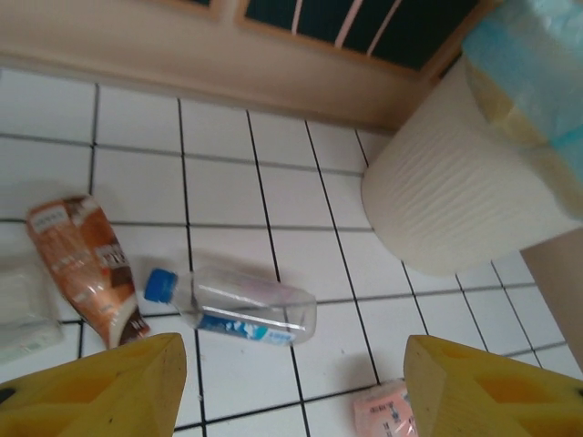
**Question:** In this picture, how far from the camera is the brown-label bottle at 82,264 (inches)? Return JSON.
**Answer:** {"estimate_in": 11.4}

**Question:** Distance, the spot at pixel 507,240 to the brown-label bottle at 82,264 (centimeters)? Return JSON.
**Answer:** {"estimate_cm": 44.5}

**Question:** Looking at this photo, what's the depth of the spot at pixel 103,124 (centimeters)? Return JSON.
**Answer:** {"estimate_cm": 42.6}

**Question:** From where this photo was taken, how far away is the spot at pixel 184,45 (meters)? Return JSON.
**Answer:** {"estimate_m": 0.471}

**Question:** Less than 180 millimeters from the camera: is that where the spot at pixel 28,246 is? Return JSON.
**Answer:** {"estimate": false}

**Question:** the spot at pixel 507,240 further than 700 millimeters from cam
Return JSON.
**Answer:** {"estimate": false}

